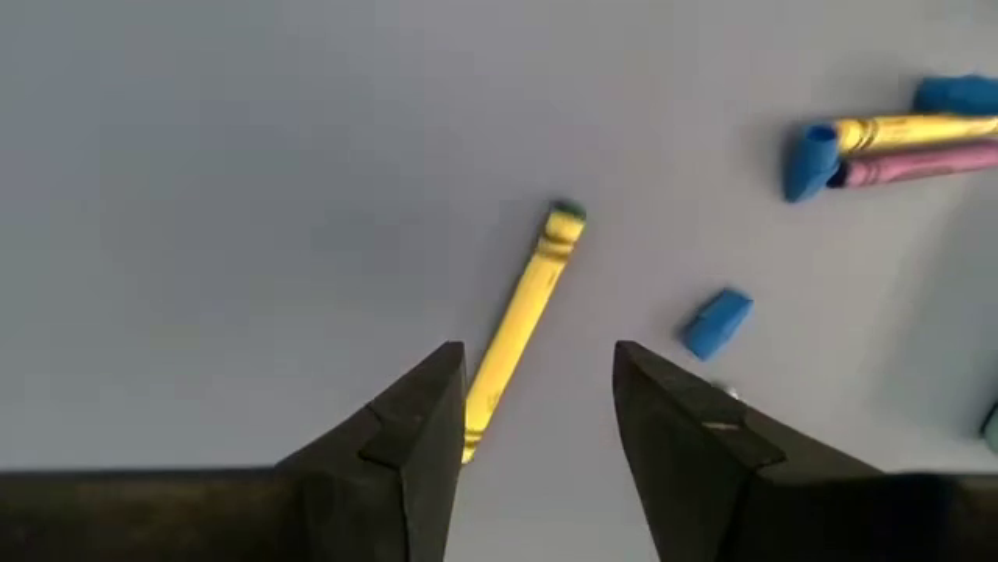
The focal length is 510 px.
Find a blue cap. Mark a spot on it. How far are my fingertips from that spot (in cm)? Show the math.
Where the fingertips would meet: at (546, 364), depth: about 10.9 cm
Blue cap: at (711, 328), depth: about 15.7 cm
Ahead = object depth - fingertip depth = 15.7 - 10.9 = 4.8 cm
Right of the fingertips: about 5.6 cm
Down from the fingertips: about -0.3 cm
Distance = sqrt(ahead^2 + right^2 + down^2) = sqrt(4.8^2 + 5.6^2 + (-0.3)^2) = 7.4 cm
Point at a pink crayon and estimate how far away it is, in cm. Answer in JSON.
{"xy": [881, 169], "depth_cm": 15.2}
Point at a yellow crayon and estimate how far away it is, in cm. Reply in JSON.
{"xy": [566, 219], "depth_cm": 12.7}
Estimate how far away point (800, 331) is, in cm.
18.3
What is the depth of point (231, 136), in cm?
9.9
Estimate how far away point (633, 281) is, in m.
0.15
